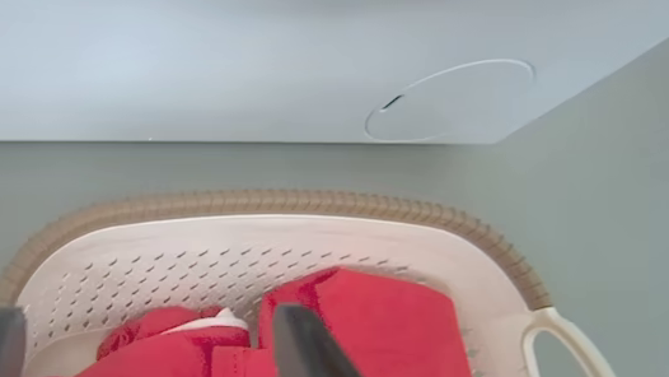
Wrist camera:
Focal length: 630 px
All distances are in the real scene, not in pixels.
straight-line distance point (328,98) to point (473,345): 6.9 inches
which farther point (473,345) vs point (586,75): point (586,75)
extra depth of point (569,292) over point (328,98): 5.7 inches
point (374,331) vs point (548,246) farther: point (548,246)
